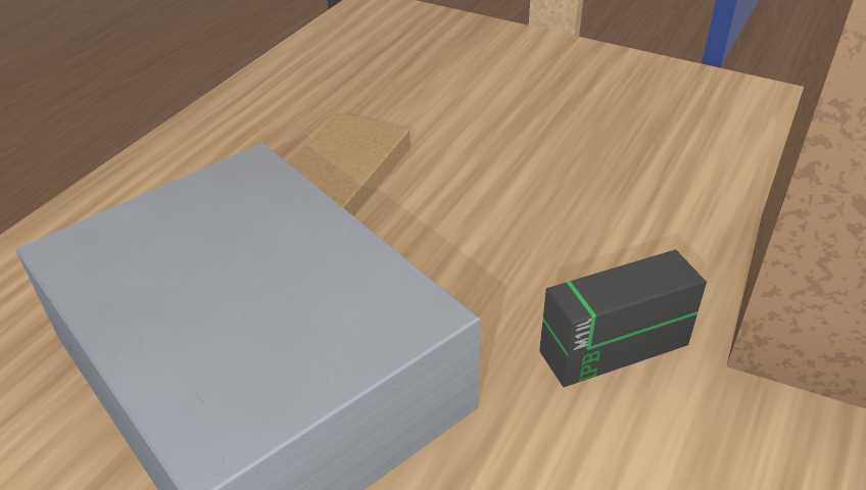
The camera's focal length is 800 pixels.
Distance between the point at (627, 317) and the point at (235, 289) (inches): 5.5 inches
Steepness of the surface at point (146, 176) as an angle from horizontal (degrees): 0 degrees
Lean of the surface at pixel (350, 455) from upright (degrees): 0 degrees
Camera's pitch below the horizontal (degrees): 41 degrees
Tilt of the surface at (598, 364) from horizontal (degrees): 90 degrees
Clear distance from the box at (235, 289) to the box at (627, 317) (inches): 1.3 inches
